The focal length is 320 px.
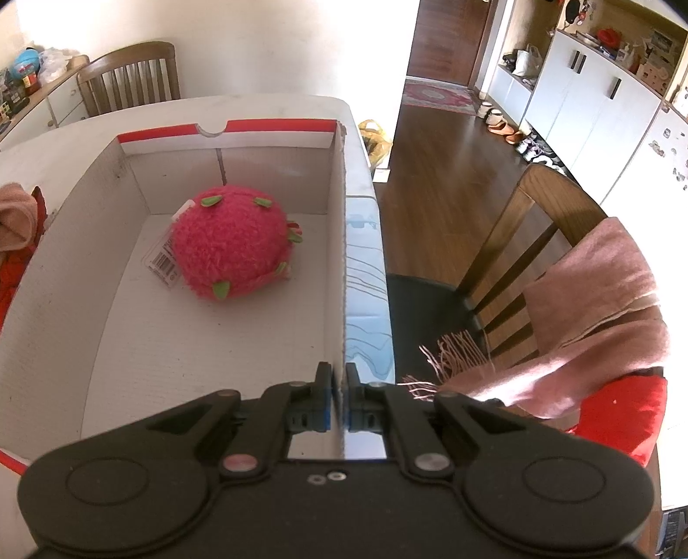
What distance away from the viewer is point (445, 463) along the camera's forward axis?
0.057m

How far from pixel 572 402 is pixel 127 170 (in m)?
0.658

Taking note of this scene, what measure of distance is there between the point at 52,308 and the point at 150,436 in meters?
0.205

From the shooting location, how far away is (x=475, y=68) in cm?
232.9

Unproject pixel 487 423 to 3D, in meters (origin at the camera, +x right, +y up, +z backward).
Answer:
(0.038, -0.037, -0.074)

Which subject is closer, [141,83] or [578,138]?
[141,83]

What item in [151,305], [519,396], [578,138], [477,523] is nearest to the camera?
[477,523]

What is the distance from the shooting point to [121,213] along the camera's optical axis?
26.0 centimetres

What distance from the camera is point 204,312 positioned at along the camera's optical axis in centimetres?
25.7

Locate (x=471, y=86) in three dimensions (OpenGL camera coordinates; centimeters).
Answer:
(115.7, 177.7, -246.3)

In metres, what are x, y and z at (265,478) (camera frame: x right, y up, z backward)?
(-0.015, -0.038, -0.053)

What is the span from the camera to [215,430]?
0.070 m

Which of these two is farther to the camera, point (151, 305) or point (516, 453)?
point (151, 305)

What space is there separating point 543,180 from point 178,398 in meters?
0.602

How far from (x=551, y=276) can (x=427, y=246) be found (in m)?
0.887

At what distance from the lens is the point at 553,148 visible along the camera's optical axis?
1692 millimetres

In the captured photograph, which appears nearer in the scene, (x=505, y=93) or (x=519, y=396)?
(x=519, y=396)

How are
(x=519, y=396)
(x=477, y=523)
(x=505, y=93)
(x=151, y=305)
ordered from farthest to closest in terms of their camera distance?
(x=505, y=93)
(x=519, y=396)
(x=151, y=305)
(x=477, y=523)

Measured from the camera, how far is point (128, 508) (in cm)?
3.7

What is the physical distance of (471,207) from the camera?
1.539m

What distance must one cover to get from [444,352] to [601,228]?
0.400 meters

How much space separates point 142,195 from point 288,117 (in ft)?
0.883

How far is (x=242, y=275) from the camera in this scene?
0.245 meters
